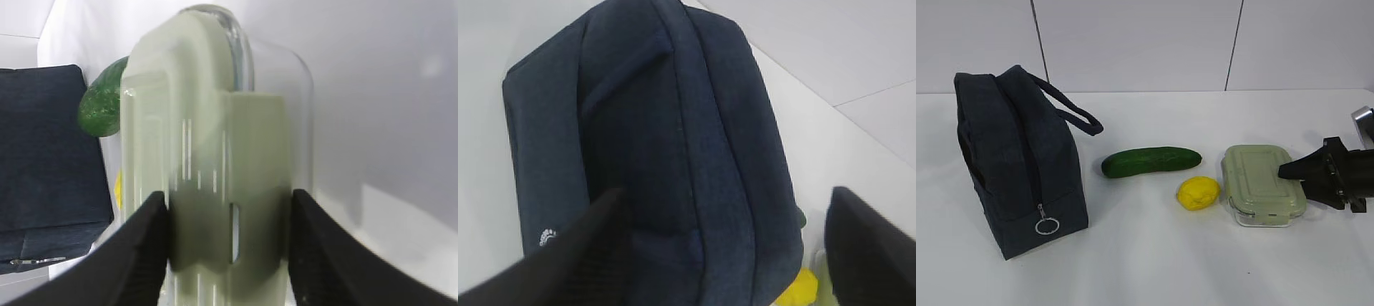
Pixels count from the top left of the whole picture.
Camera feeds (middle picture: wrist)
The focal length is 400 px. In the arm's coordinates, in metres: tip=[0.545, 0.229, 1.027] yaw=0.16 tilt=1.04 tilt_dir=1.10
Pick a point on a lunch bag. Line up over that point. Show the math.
Lunch bag: pixel (673, 147)
Spot straight below the gripper: (465, 254)
Error right in the image ≈ 0.039 m
Error up in the image ≈ 0.046 m
Image right, in the arm's axes = (cos(yaw), sin(yaw)) = (cos(0.16), sin(0.16)) = (0.987, 0.159)
Image up, in the arm's axes = (-sin(yaw), cos(yaw)) = (-0.159, 0.987)
Move = error right × image right + error up × image up = 0.039 × (0.987, 0.159) + 0.046 × (-0.159, 0.987) = (0.031, 0.052) m
New position = tip + move = (0.545, 0.229) + (0.031, 0.052) = (0.576, 0.281) m
Distance to move = √(0.031² + 0.052²) = 0.061 m
Lined up before the move (within 0.02 m)? 0.061 ≥ 0.02, so no
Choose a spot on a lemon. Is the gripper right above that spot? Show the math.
Lemon: pixel (799, 289)
Spot straight below the gripper: (465, 254)
Error right in the image ≈ 0.346 m
Error up in the image ≈ -0.023 m
Image right, in the arm's axes = (cos(yaw), sin(yaw)) = (cos(0.16), sin(0.16)) = (0.987, 0.159)
Image up, in the arm's axes = (-sin(yaw), cos(yaw)) = (-0.159, 0.987)
Move = error right × image right + error up × image up = 0.346 × (0.987, 0.159) + (-0.023) × (-0.159, 0.987) = (0.345, 0.032) m
New position = tip + move = (0.545, 0.229) + (0.345, 0.032) = (0.890, 0.261) m
Distance to move = √(0.345² + 0.032²) = 0.346 m
Lined up (within 0.02 m)? 0.346 ≥ 0.02, so no
